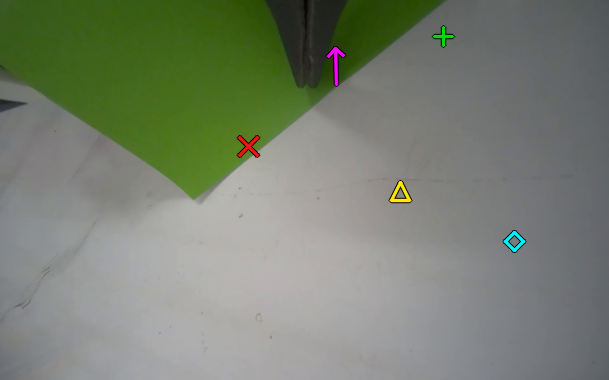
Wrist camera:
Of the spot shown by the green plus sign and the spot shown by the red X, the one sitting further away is the spot shown by the red X.
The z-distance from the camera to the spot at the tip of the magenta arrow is 93 mm.
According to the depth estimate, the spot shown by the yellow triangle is 85 mm from the camera.
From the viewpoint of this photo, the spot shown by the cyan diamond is 72 mm away.
